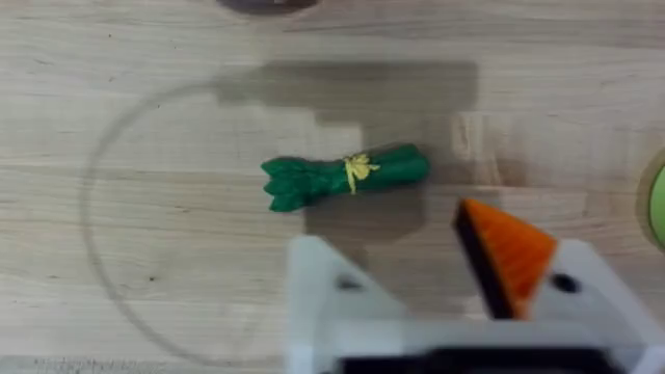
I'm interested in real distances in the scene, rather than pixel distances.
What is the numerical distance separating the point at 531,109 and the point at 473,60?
50mm

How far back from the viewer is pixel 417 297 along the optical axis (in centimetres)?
26.5

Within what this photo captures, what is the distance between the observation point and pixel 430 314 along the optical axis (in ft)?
0.877

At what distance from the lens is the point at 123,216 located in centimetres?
25.5

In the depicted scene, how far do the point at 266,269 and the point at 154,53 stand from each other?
158mm

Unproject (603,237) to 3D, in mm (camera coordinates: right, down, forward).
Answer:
(186, 32, 257)

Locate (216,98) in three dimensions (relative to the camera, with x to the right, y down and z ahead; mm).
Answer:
(-73, -59, 243)

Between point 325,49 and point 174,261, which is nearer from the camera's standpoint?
point 325,49

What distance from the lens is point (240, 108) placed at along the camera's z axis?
24.4cm

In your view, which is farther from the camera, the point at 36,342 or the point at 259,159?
the point at 36,342

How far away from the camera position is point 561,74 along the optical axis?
0.240 meters

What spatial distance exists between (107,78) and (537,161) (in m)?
0.283

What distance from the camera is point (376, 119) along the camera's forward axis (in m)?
0.245

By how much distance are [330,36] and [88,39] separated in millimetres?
152

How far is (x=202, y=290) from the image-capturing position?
0.264 meters

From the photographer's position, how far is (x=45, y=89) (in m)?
0.242

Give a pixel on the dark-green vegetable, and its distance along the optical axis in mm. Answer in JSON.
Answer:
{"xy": [343, 174], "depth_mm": 230}

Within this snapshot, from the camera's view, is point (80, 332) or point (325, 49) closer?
point (325, 49)
